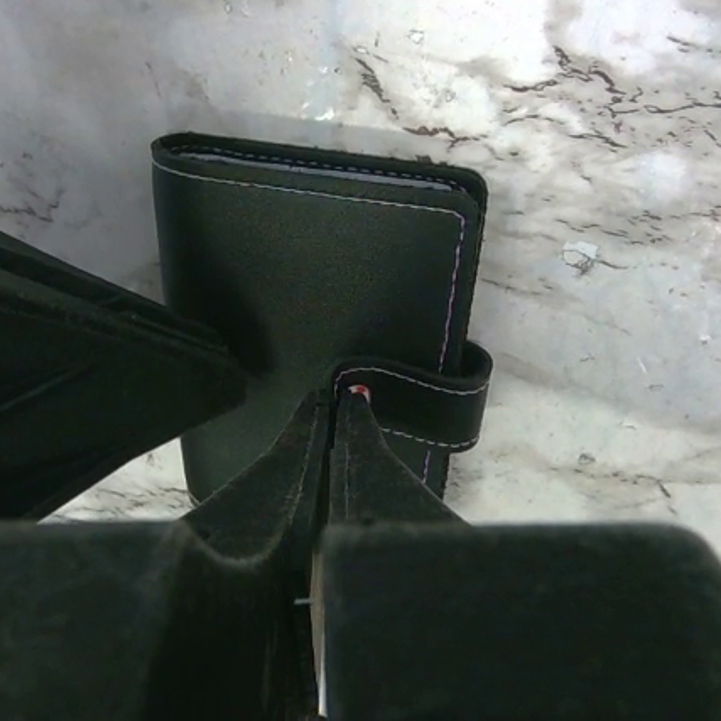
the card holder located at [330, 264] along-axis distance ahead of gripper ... 18 mm
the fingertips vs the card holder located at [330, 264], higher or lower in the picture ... lower
